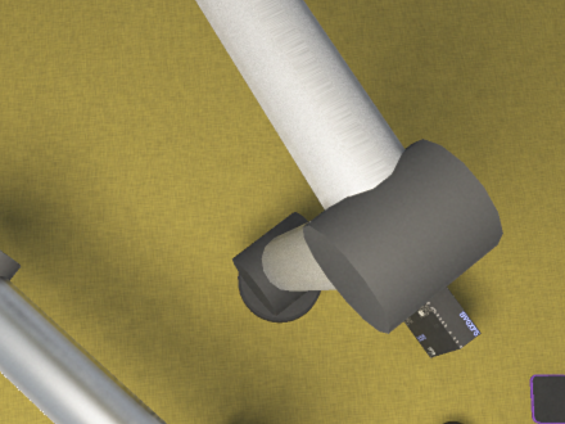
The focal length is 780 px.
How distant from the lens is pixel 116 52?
131.6cm

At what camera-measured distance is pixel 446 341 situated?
1.083 m

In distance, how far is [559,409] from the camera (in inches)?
47.05

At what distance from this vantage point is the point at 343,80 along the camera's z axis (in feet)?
1.968

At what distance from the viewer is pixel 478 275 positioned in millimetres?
1250

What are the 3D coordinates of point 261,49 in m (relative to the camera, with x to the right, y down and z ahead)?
(-0.016, -0.127, 0.615)

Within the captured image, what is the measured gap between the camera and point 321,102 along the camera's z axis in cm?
58.7

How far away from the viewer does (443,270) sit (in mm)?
549

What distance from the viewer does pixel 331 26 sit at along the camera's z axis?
53.08 inches

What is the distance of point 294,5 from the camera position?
2.062 ft
